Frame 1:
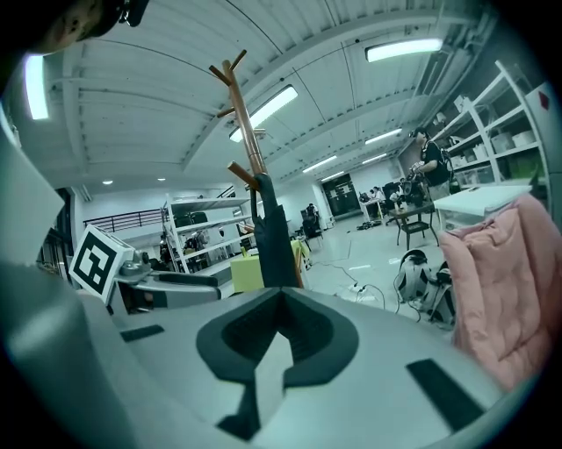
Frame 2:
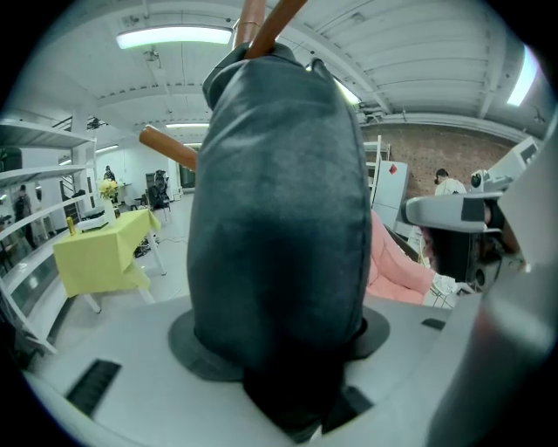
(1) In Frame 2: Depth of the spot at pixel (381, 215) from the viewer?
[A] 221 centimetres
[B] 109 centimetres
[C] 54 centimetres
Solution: [A] 221 centimetres
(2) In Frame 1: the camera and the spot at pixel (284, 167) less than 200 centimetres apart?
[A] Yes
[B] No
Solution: [B] No
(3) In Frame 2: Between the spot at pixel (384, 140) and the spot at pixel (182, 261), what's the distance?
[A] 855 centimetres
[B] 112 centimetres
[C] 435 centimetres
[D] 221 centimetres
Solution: [C] 435 centimetres
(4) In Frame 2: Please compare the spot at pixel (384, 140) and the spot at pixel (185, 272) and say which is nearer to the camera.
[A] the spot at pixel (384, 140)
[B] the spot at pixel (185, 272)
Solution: [B] the spot at pixel (185, 272)
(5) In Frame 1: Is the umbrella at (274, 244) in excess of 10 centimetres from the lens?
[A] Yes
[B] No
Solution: [A] Yes
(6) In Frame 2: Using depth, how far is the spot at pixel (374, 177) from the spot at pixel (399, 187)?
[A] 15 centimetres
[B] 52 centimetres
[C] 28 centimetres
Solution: [B] 52 centimetres
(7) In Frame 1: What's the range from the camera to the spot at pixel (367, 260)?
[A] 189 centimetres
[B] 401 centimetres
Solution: [A] 189 centimetres
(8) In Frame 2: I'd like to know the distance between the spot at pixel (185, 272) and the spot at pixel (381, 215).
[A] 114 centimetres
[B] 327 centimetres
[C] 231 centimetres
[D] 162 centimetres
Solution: [B] 327 centimetres
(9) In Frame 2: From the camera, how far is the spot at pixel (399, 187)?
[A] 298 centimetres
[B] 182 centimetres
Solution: [B] 182 centimetres
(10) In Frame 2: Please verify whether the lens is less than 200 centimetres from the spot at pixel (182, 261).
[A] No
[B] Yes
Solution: [B] Yes
